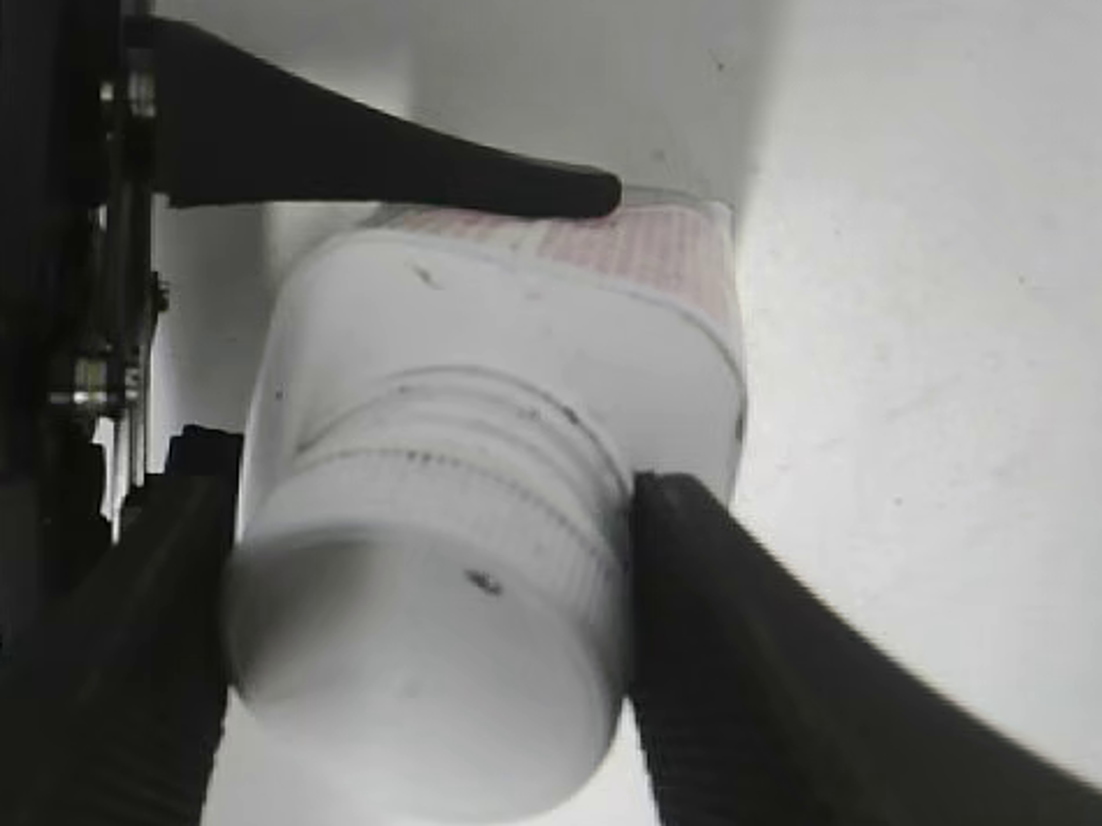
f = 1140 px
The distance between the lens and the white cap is 4 inches.
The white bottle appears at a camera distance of 4 inches.
